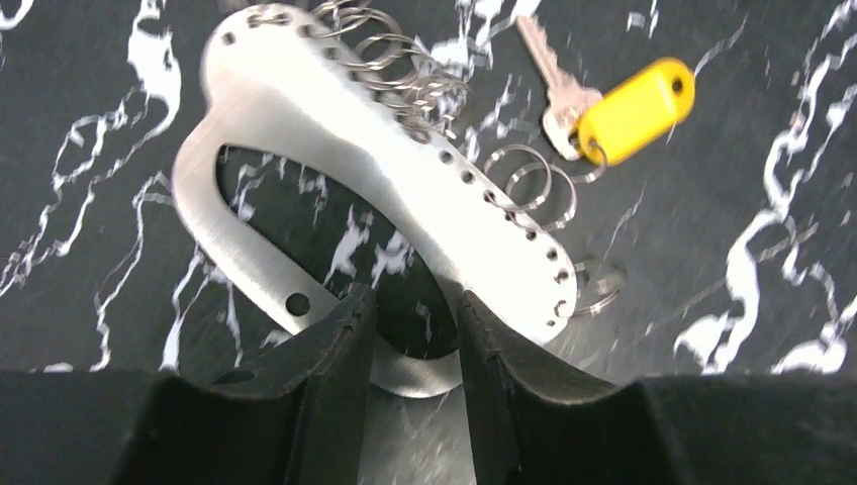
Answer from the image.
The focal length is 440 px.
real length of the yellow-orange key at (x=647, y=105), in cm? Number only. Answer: 4.6
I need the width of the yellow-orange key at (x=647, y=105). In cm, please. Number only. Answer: 2.2
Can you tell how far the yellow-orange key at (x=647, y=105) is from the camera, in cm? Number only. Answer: 14.9
